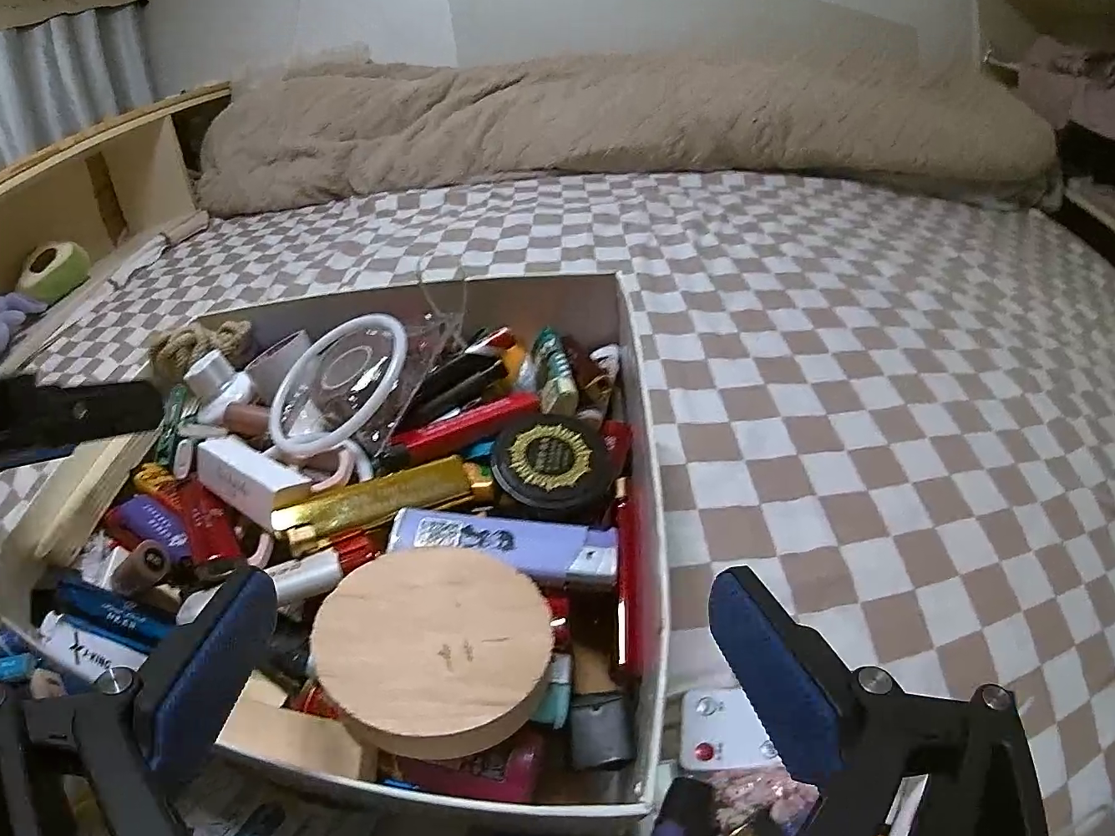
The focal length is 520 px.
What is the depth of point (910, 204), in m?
0.62
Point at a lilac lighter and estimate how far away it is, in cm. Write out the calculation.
Position in the image: (499, 542)
Edge pixels: (388, 538), (617, 561)
Apparent span = sqrt((617 - 388)^2 + (561 - 538)^2) = 230 px
Physical span: about 7.8 cm
Depth = focal length * physical span / apparent span = 520 * 7.8 / 230 = 17.6 cm
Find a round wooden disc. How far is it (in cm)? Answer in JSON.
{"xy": [433, 651], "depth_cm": 12.5}
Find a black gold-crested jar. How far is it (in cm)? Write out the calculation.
Position in the image: (554, 463)
Edge pixels: (490, 465), (611, 465)
Apparent span = 611 - 490 = 121 px
Physical span: about 4.7 cm
Depth = focal length * physical span / apparent span = 520 * 4.7 / 121 = 20.2 cm
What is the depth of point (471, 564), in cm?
15.1
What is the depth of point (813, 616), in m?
0.21
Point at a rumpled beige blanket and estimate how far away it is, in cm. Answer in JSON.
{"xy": [575, 124], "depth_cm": 79.1}
